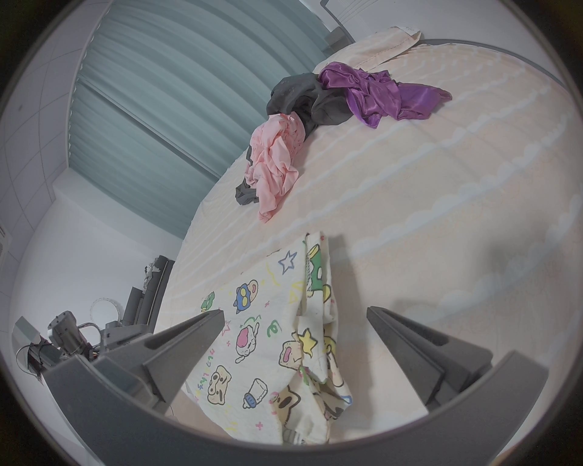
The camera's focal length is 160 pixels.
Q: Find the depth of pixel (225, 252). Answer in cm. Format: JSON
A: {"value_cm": 39.0}
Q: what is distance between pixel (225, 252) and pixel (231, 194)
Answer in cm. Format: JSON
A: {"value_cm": 36.4}
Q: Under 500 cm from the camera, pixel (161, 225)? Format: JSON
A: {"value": true}
